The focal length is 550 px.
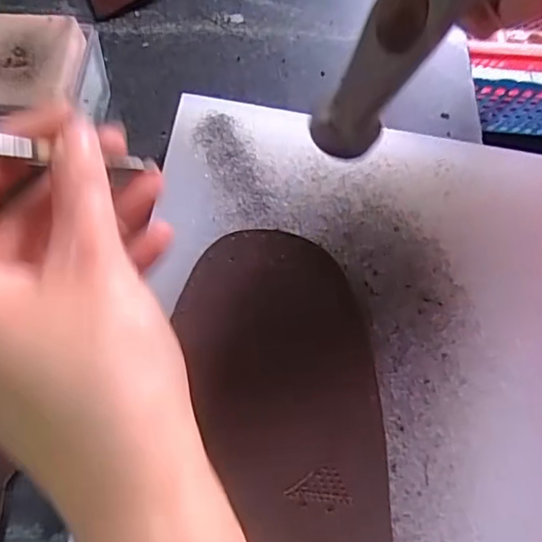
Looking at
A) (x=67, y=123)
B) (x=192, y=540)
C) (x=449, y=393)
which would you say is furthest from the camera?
(x=449, y=393)

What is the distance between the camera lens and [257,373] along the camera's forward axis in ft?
0.798

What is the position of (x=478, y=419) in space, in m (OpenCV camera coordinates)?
(0.089, 0.064, 0.250)

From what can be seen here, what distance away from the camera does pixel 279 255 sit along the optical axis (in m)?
0.259

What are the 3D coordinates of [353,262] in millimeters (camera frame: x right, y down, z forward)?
(39, -4, 266)

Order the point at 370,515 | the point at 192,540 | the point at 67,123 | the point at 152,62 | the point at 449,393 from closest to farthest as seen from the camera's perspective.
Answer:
the point at 192,540
the point at 67,123
the point at 370,515
the point at 449,393
the point at 152,62

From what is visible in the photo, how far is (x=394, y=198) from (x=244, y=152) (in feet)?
0.259

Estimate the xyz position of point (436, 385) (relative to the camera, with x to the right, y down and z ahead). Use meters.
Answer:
(0.072, 0.050, 0.251)

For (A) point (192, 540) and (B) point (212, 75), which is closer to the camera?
(A) point (192, 540)

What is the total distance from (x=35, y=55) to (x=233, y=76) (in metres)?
0.120

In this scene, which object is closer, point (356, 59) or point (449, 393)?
point (356, 59)

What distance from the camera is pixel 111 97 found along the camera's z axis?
313mm

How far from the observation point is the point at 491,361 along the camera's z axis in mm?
258

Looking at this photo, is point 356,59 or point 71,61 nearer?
point 356,59

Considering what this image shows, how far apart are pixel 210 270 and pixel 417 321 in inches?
3.83

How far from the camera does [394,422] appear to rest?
0.243 metres

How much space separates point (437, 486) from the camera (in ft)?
0.777

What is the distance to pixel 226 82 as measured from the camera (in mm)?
328

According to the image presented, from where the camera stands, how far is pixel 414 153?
0.965 ft

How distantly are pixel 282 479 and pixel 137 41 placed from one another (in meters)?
0.263

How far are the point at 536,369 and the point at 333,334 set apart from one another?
0.299 feet

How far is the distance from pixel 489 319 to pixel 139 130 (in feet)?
0.684

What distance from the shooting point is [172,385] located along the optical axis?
140 millimetres
